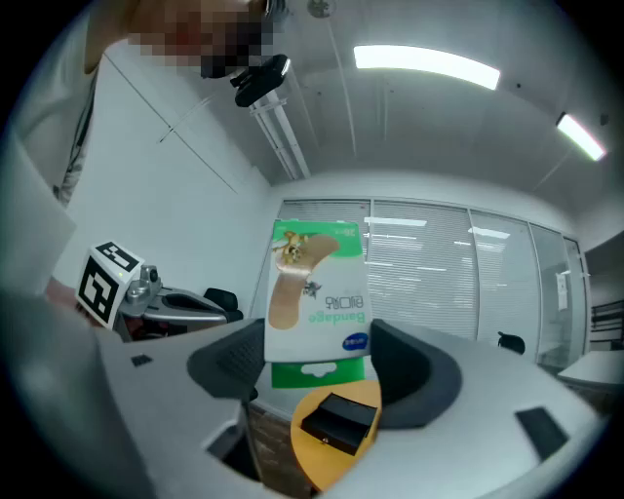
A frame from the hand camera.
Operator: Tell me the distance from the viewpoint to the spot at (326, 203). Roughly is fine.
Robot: Roughly 1574 millimeters.
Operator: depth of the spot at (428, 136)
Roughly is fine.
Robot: Roughly 1382 millimeters.
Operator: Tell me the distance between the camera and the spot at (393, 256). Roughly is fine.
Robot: Roughly 1188 millimeters.
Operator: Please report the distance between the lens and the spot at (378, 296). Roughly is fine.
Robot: Roughly 1123 millimeters.
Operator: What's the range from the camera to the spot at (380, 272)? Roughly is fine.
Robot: Roughly 1180 millimeters.
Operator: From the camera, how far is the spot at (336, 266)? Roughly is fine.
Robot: Roughly 104 millimeters.
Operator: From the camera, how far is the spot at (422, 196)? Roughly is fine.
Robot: Roughly 1254 millimeters.
